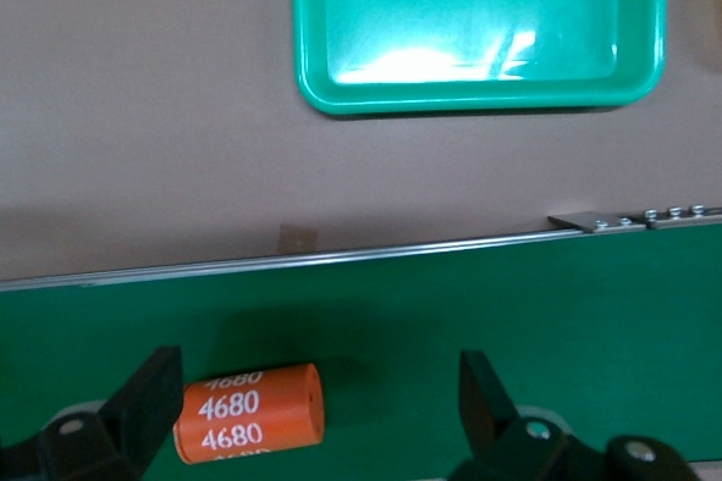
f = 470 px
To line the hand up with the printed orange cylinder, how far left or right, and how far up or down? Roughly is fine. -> 5 centimetres left and 7 centimetres down.
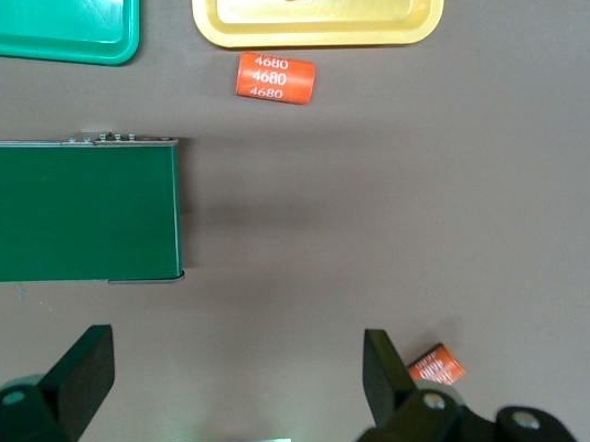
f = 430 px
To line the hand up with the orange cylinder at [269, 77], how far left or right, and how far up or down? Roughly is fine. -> 1 centimetre right and 14 centimetres up.
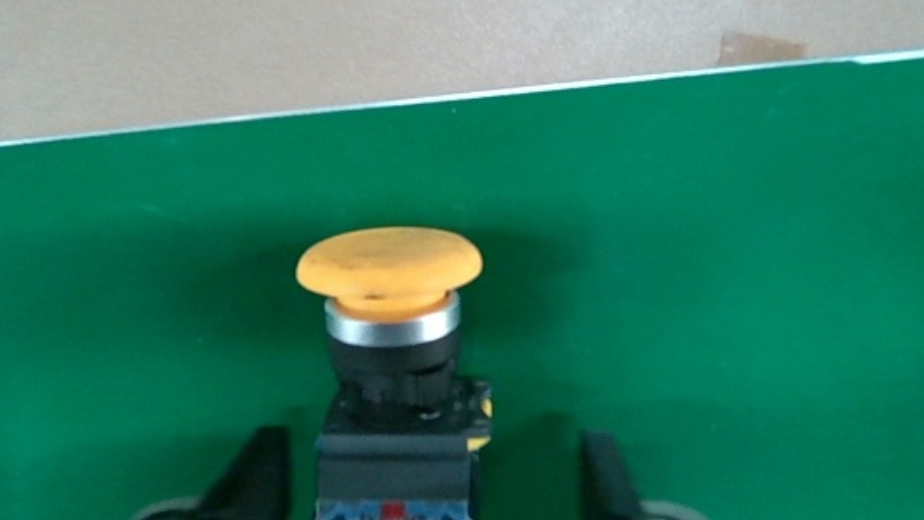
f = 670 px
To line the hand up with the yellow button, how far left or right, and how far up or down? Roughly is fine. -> 1 centimetre left and 5 centimetres up.
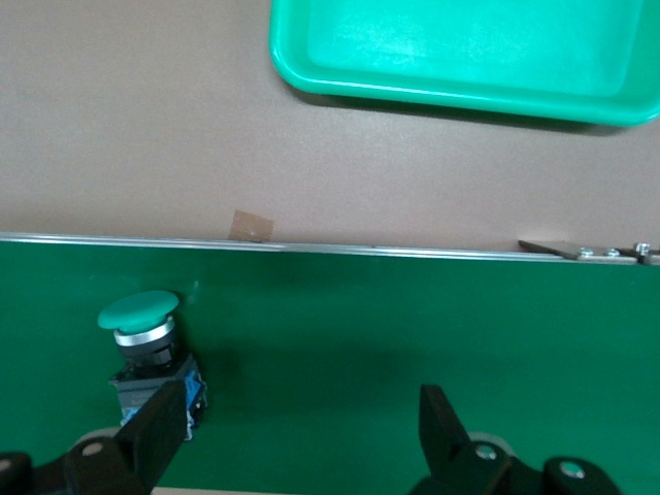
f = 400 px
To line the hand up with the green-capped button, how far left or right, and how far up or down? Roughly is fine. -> 9 centimetres left and 2 centimetres up.
